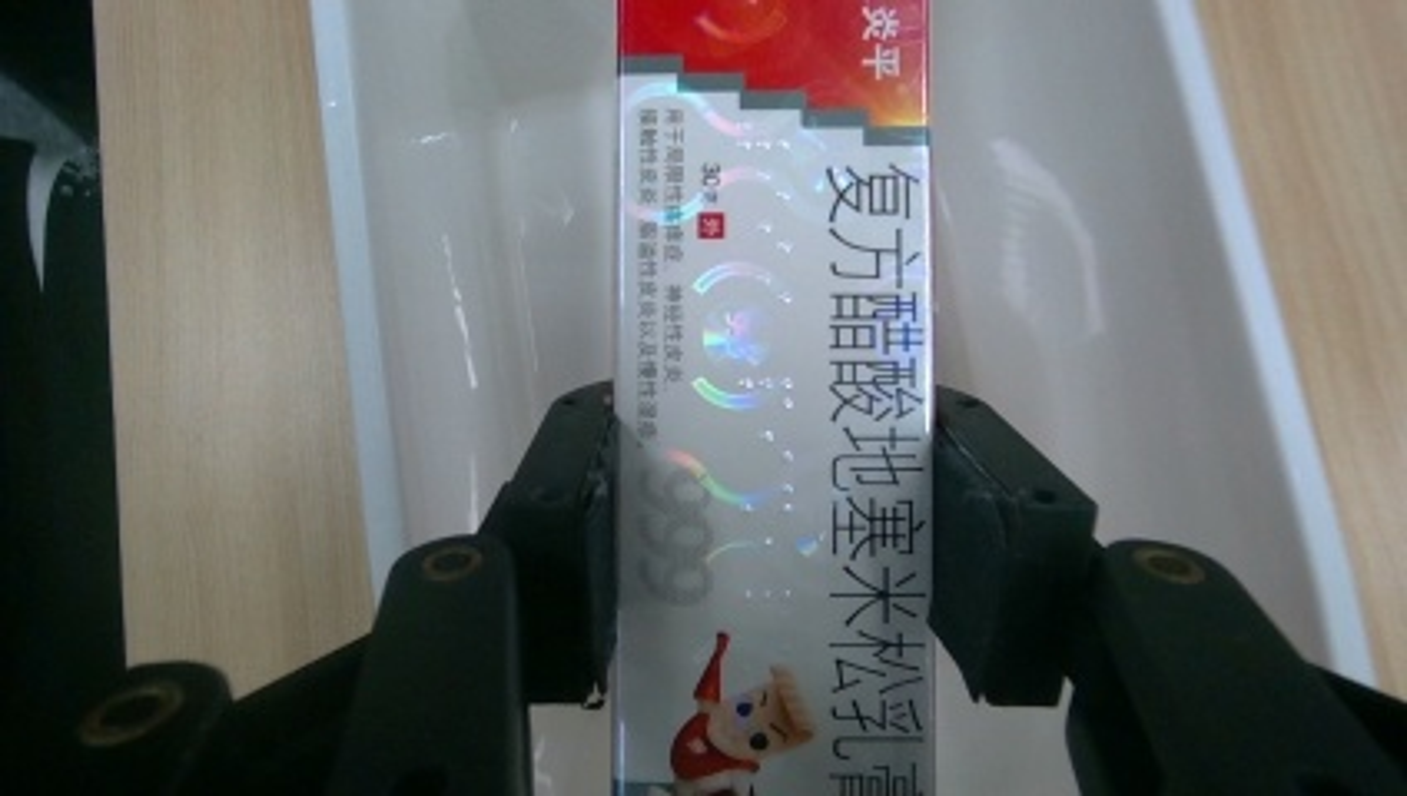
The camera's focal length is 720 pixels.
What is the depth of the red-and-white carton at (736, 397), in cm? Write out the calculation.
Real size ≈ 3.9 cm
Opposite edges: (615, 397), (930, 397)
Size in the image = 930 - 615 = 315 px
Distance from the camera = focal length × real size / size in the image = 720 × 3.9 / 315 = 8.9 cm
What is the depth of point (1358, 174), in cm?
29.5
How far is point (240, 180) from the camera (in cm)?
26.7
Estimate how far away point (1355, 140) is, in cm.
29.8
